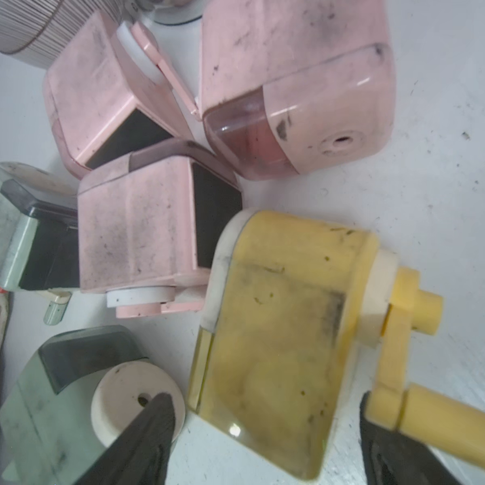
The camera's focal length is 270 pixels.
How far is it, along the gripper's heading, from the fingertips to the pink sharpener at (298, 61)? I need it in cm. The pink sharpener at (298, 61) is 5.2 cm ahead.
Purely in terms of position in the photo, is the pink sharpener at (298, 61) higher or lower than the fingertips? In the photo, the pink sharpener at (298, 61) appears higher than the fingertips.
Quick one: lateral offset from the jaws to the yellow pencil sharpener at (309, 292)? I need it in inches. Probably 0.9 in right.
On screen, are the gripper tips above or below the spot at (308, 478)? The gripper tips appear above the spot at (308, 478) in the image.
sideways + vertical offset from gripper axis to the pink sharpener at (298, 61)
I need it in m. Move 0.021 m right and 0.099 m up.
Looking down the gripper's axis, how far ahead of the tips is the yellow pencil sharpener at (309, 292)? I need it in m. About 0.009 m along the axis.
